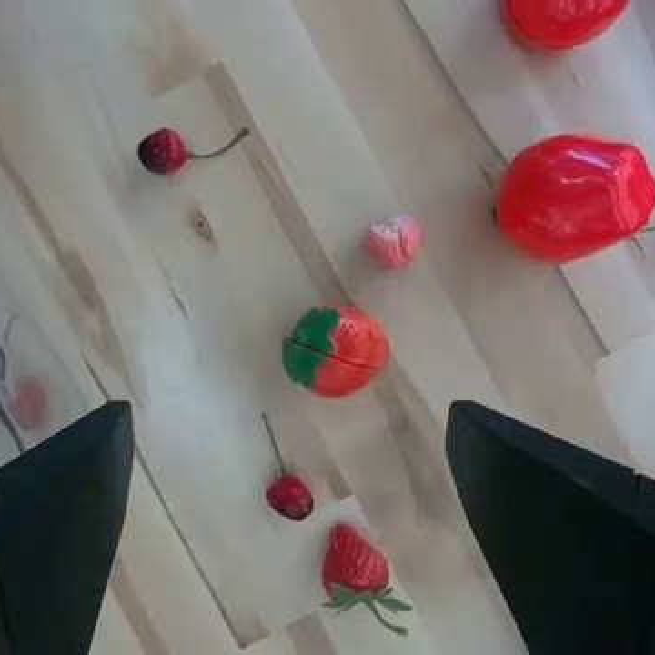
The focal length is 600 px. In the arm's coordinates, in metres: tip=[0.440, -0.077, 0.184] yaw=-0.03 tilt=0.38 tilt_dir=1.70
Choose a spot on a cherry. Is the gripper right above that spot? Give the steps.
Cherry: at (290, 492)
Going straight down, the gripper lands at: (295, 373)
Error right in the image ≈ -0.002 m
Error up in the image ≈ -0.058 m
Image right, in the arm's axes = (cos(yaw), sin(yaw)) = (cos(-0.03), sin(-0.03)) = (1.000, -0.030)
Image up, in the arm's axes = (-sin(yaw), cos(yaw)) = (0.030, 1.000)
Move = error right · image right + error up · image up = -0.002 · (1.000, -0.030) + (-0.058) · (0.030, 1.000) = (-0.004, -0.058) m
Target = tip + move = (0.440, -0.077) + (-0.004, -0.058) = (0.436, -0.135) m
Distance to move = √((-0.004)² + (-0.058)²) = 0.058 m
Lined up (within 0.02 m)? 0.058 ≥ 0.02, so no
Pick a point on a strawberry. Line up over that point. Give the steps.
Strawberry: at (353, 564)
Going straight down, the gripper lands at: (295, 373)
Error right in the image ≈ 0.028 m
Error up in the image ≈ -0.090 m
Image right, in the arm's axes = (cos(yaw), sin(yaw)) = (cos(-0.03), sin(-0.03)) = (1.000, -0.030)
Image up, in the arm's axes = (-sin(yaw), cos(yaw)) = (0.030, 1.000)
Move = error right · image right + error up · image up = 0.028 · (1.000, -0.030) + (-0.090) · (0.030, 1.000) = (0.025, -0.091) m
Target = tip + move = (0.440, -0.077) + (0.025, -0.091) = (0.465, -0.168) m
Distance to move = √(0.025² + (-0.091)²) = 0.094 m
Already lined up (within 0.02 m)? 0.094 ≥ 0.02, so no
